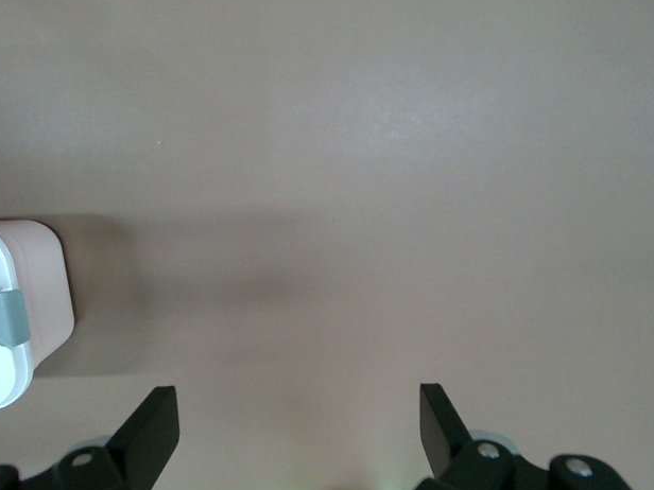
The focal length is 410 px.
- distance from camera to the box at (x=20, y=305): 47.7cm.
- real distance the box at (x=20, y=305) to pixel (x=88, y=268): 14.2cm.
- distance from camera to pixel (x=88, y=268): 61.5cm.
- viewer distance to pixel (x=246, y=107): 56.3cm.
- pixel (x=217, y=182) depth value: 58.5cm.
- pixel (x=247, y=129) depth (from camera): 56.9cm.
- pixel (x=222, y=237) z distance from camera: 60.1cm.
